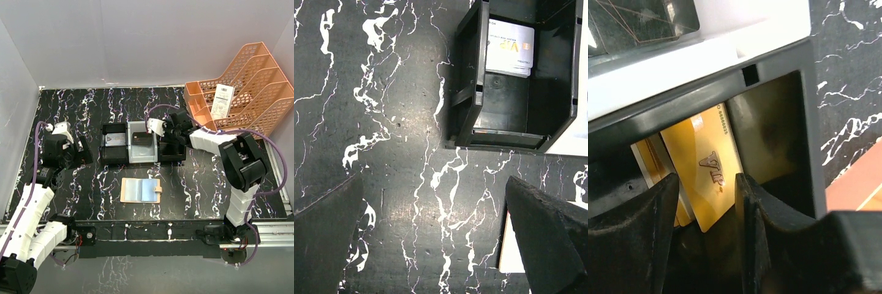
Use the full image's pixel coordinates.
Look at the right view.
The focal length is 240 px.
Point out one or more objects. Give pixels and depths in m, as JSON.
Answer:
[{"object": "gold credit card", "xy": [706, 153], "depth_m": 0.163}]

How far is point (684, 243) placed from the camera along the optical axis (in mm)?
168

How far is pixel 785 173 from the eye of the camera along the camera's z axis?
0.146 m

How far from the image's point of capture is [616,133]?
67mm

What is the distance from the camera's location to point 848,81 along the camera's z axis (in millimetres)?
253

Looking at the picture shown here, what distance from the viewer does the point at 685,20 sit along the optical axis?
0.130 meters

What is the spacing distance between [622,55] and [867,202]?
255 mm

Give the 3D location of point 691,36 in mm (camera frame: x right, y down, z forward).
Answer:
(-25, -63, 135)

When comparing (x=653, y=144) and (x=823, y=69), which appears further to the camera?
(x=823, y=69)

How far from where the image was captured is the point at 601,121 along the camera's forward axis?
65 mm

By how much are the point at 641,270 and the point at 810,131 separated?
0.297 feet

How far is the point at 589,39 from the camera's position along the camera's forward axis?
110mm

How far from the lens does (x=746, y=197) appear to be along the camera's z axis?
10.4cm

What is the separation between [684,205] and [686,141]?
48 millimetres

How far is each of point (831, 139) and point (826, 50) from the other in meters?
0.090

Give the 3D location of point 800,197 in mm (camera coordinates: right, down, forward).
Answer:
(39, 30, 145)

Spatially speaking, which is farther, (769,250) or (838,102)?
(838,102)
